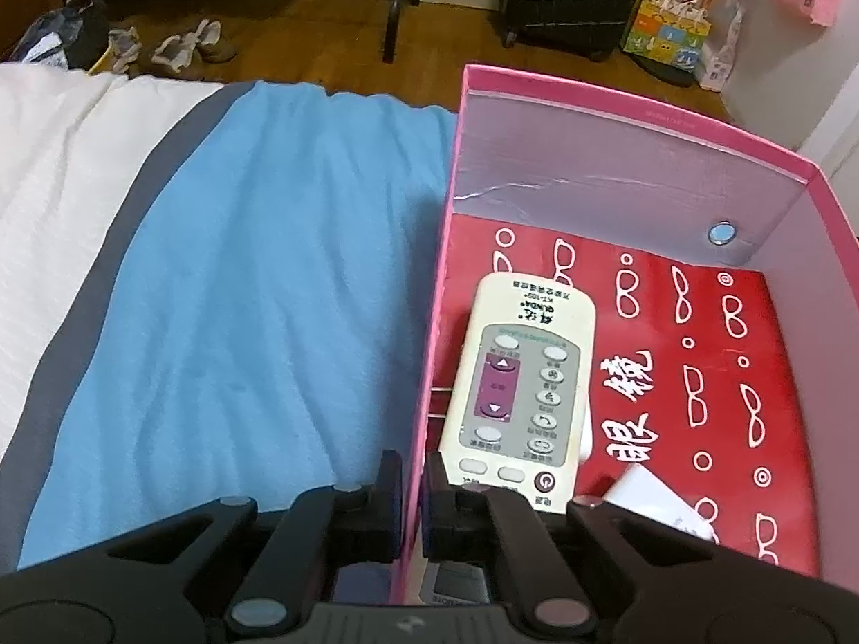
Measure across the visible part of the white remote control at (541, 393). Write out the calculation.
Actual size ≈ 5.2 cm
Edges: (457, 374), (588, 404)
Apparent size = √((588 - 457)² + (404 - 374)²) = 134 px
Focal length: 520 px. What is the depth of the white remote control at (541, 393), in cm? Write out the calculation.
Distance = focal length · actual size / apparent size = 520 · 5.2 / 134 = 20.2 cm
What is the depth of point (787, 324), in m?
0.230
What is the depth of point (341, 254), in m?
0.271
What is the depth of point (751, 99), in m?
1.157
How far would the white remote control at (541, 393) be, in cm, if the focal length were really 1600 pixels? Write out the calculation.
Distance = focal length · actual size / apparent size = 1600 · 5.2 / 134 = 62.1 cm
